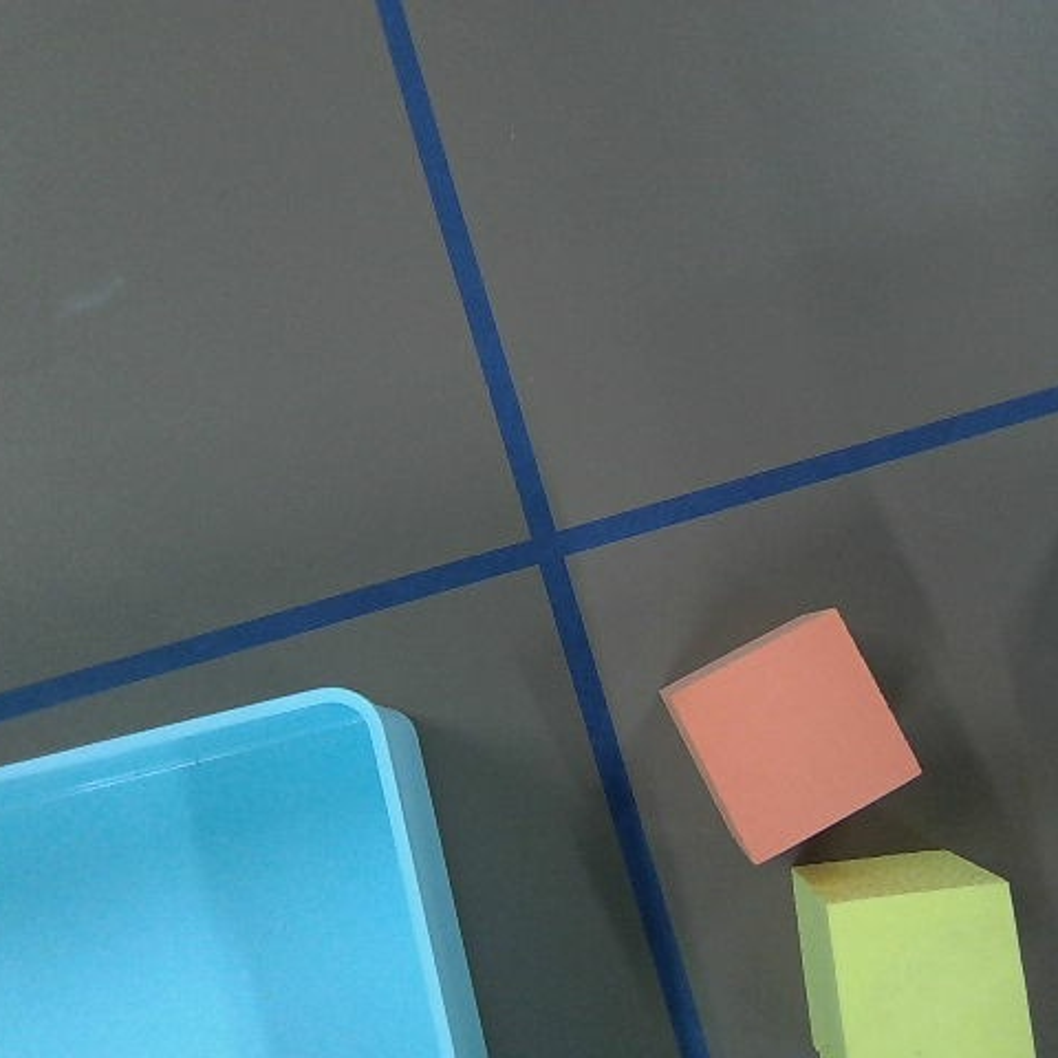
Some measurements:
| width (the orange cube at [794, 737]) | 0.063 m |
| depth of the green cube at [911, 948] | 0.320 m |
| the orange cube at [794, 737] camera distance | 0.329 m |
